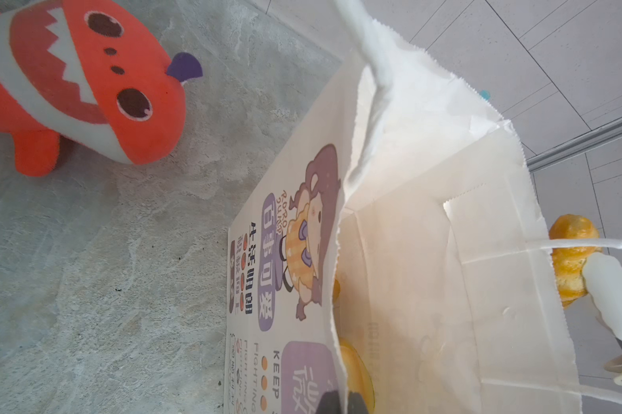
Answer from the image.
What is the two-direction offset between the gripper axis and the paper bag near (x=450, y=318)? 9.2 centimeters to the right; 6.4 centimeters down
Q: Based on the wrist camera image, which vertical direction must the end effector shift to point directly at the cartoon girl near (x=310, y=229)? up
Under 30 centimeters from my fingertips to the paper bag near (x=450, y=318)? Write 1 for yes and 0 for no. 1
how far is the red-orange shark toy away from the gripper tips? 27.8 centimeters
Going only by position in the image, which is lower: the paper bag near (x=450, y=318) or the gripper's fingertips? the gripper's fingertips
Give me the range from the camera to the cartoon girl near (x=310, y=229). 12.1 centimeters
